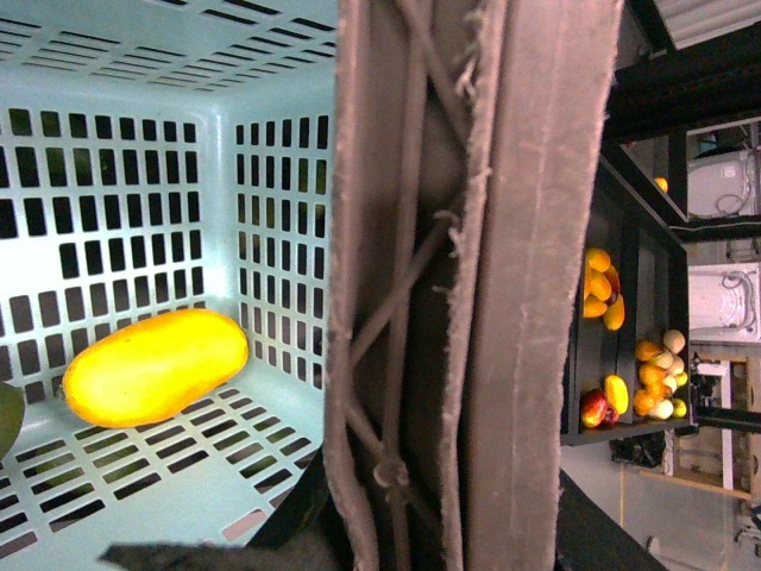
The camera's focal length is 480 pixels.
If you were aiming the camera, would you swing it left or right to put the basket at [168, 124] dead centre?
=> left
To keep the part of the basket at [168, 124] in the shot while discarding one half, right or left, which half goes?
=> right
